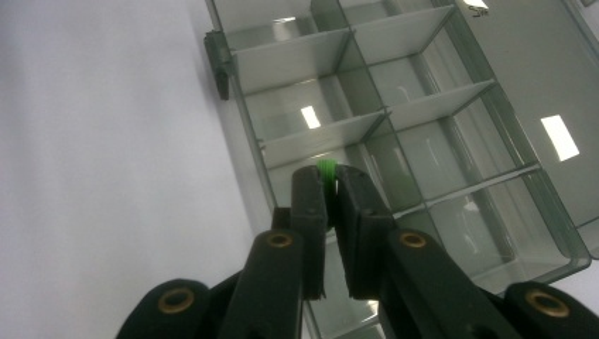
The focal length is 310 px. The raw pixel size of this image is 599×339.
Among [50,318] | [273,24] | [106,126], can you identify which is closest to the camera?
[50,318]

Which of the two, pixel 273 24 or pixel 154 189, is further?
pixel 273 24

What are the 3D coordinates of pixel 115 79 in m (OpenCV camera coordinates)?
(-0.110, -0.054, 0.182)

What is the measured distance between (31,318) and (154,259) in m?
0.06

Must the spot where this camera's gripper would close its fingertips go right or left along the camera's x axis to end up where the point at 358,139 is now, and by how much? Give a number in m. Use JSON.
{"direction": "right", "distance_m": 0.025}

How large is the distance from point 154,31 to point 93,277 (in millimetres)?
147

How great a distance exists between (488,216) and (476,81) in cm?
8.0

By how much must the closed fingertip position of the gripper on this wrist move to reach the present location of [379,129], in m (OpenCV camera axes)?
(0.033, -0.027, 0.046)

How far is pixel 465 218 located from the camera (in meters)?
0.18

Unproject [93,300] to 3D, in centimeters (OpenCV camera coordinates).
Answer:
(-10.2, 6.5, 15.2)

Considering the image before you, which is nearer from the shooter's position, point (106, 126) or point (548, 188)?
point (548, 188)

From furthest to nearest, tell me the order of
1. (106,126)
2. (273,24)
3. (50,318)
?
(273,24) → (106,126) → (50,318)

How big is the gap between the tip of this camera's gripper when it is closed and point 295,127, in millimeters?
80

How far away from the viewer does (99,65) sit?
7.21 inches

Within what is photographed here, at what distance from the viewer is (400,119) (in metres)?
0.17

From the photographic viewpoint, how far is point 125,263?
0.16m

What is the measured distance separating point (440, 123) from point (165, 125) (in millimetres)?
168

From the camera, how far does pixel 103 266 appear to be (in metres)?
0.16

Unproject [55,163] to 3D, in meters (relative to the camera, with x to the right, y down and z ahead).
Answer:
(-0.133, -0.004, 0.166)

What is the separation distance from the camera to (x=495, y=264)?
0.18m

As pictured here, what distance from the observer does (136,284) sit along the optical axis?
0.511 ft

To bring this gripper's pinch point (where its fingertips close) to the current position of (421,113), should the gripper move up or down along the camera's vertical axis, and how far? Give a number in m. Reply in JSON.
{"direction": "up", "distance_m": 0.038}

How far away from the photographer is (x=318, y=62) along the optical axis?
0.18m

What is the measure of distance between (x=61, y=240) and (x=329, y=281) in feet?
0.46

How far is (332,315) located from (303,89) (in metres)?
0.13

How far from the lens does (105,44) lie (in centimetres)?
18.7

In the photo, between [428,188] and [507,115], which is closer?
[507,115]
